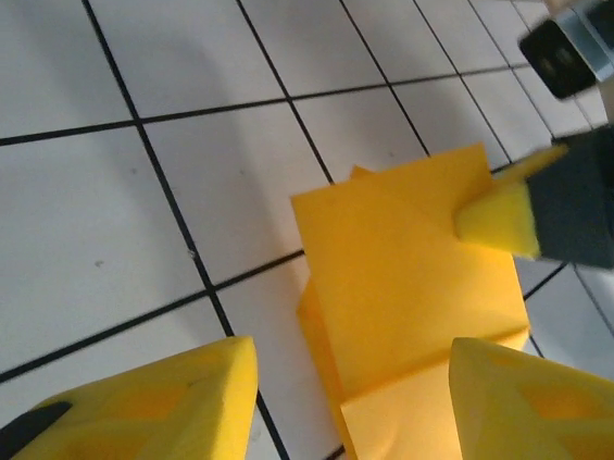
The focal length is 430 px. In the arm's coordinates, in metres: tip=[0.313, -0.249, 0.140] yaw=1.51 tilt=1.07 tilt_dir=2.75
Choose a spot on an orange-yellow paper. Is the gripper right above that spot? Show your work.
Orange-yellow paper: at (397, 288)
Where the gripper would land: (203, 402)
Error right in the image ≈ 0.068 m
Error up in the image ≈ 0.048 m
Image right, in the arm's axes = (cos(yaw), sin(yaw)) = (cos(1.51), sin(1.51)) = (0.061, 0.998)
Image up, in the arm's axes = (-sin(yaw), cos(yaw)) = (-0.998, 0.061)
Move = error right × image right + error up × image up = 0.068 × (0.061, 0.998) + 0.048 × (-0.998, 0.061) = (-0.044, 0.071) m
Target = tip + move = (0.313, -0.249) + (-0.044, 0.071) = (0.269, -0.178) m
Length of the move = √((-0.044)² + 0.071²) = 0.084 m
Lined up (within 0.02 m)? 0.084 ≥ 0.02, so no
